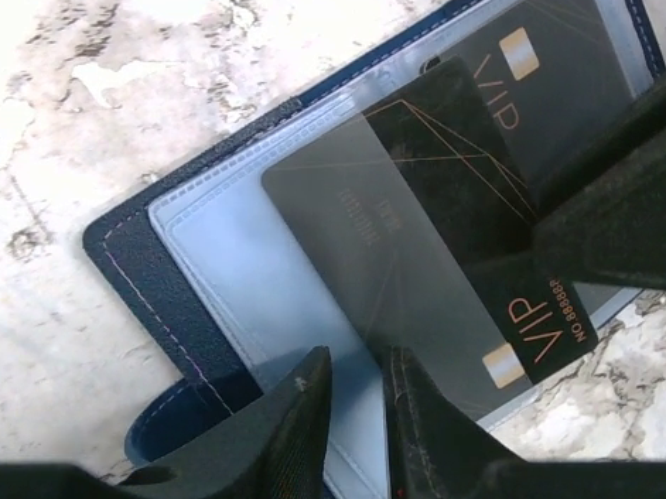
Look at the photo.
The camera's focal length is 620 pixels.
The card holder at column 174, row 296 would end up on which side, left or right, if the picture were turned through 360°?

left

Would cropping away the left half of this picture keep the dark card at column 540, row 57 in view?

yes

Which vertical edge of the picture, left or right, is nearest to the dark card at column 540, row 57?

right

